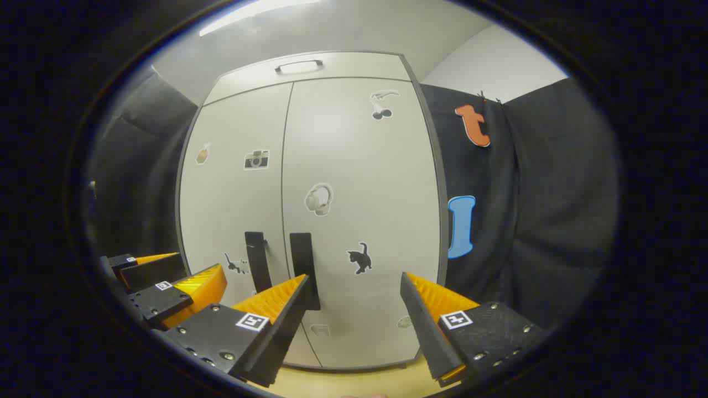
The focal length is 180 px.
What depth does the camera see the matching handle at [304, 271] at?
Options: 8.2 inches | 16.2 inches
8.2 inches
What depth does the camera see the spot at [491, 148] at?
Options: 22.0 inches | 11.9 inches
22.0 inches
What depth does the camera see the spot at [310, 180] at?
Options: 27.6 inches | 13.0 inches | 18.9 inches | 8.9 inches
8.9 inches
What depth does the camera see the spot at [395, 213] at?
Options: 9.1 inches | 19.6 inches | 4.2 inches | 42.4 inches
9.1 inches
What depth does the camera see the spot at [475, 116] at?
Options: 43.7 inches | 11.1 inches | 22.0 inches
22.0 inches
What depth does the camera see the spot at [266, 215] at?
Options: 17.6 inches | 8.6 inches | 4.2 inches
8.6 inches
